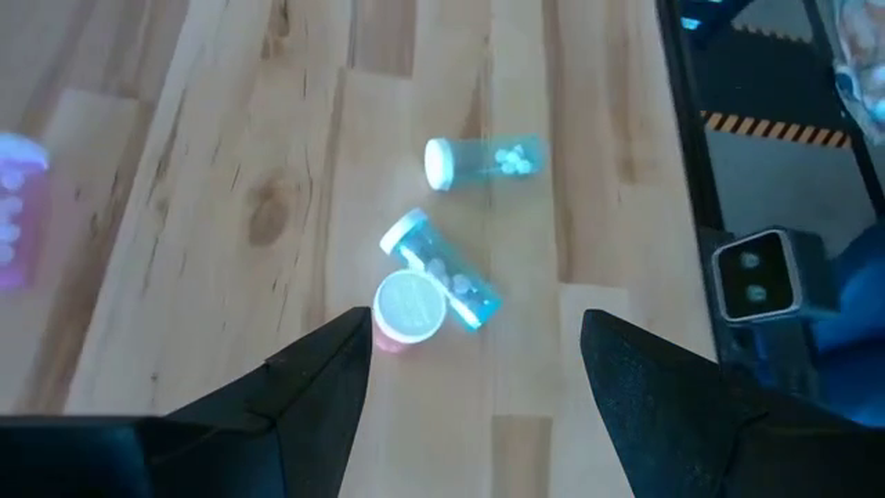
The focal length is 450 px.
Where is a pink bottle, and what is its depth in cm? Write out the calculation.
Position in the image: (22, 154)
Edge pixels: (24, 137), (24, 285)
Apparent size = 285 - 137 = 148 px
Physical size ≈ 6.5 cm
Distance = focal length × physical size / apparent size = 450 × 6.5 / 148 = 19.8 cm
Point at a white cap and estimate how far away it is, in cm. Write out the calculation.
Position in the image: (410, 299)
Edge pixels: (410, 270), (410, 343)
Apparent size = 343 - 270 = 73 px
Physical size ≈ 2.7 cm
Distance = focal length × physical size / apparent size = 450 × 2.7 / 73 = 16.6 cm
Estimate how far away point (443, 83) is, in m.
0.275
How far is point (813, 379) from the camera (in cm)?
22.1
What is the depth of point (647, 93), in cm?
30.9
